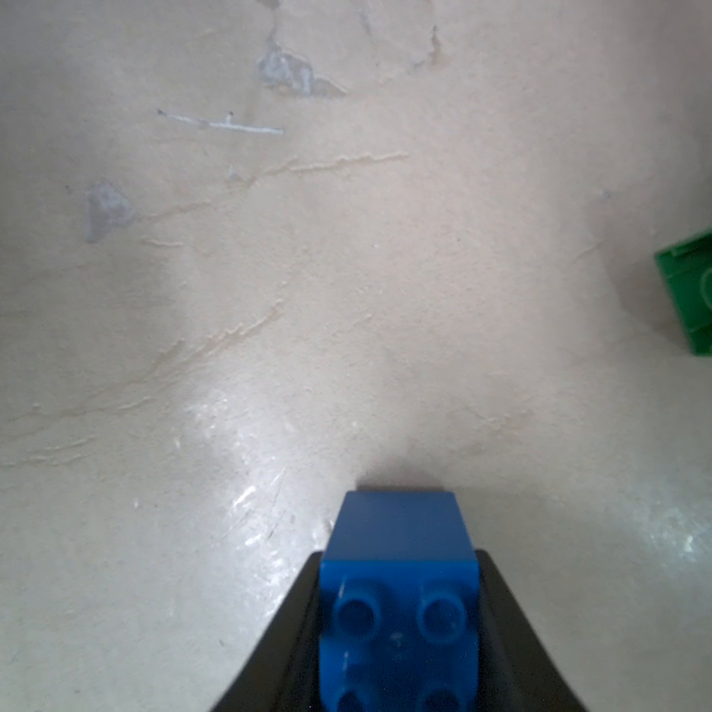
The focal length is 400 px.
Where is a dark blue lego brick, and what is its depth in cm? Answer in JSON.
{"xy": [397, 565], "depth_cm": 7.9}
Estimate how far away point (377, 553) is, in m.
0.083
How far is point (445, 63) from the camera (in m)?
0.124
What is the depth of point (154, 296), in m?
0.125
